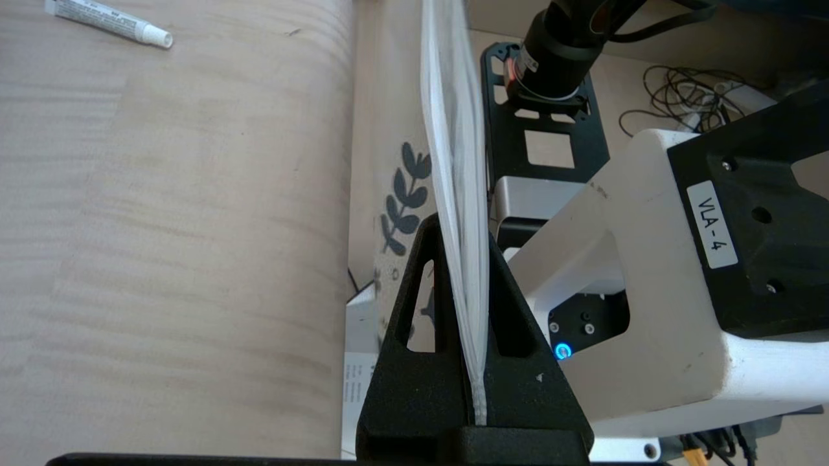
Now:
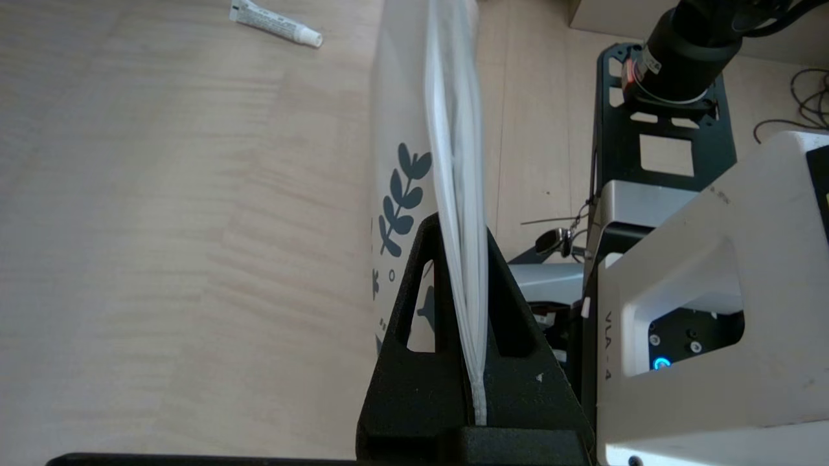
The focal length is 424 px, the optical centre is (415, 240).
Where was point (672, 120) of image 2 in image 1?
[551, 116]
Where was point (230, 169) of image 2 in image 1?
[59, 201]
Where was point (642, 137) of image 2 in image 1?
[527, 133]
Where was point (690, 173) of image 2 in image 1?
[571, 166]
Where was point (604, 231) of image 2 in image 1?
[500, 226]
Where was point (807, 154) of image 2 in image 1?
[667, 151]
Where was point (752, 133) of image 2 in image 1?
[617, 122]
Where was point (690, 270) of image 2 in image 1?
[579, 263]
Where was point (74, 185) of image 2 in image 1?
out of view
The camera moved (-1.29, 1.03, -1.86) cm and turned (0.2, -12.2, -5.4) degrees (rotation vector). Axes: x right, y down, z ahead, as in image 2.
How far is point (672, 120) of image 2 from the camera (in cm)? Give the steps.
Same point in image 1: (551, 116)
Lens distortion: small
With the camera's turn undone = (551, 116) rotated by (-0.2, 12.2, 5.4) degrees = (672, 124)
Parallax in y = 124 - 120 = 4 px, too small to triangulate
Estimated depth: about 49.3 cm
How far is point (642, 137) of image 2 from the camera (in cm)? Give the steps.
Same point in image 1: (527, 133)
Lens distortion: small
With the camera's turn undone = (527, 133) rotated by (-0.2, 12.2, 5.4) degrees = (642, 142)
Parallax in y = 142 - 137 = 5 px, too small to triangulate
Estimated depth: about 48.3 cm
